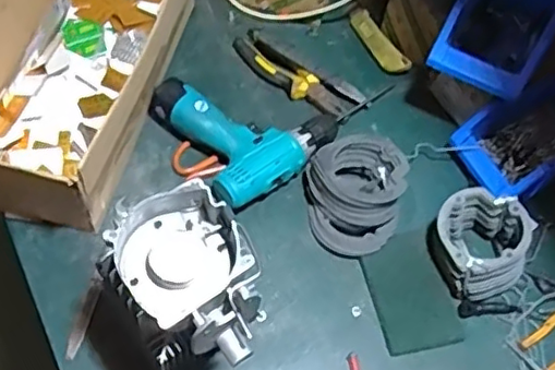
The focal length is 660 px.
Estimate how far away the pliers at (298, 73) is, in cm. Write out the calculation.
Opposite edges: (234, 40), (351, 109)
True size across the line of sight ≈ 19.0 cm
Size in pixels = √((351 − 234)² + (109 − 40)²) = 136 px
Depth = focal length × true size / size in pixels = 660 × 19.0 / 136 = 92.2 cm
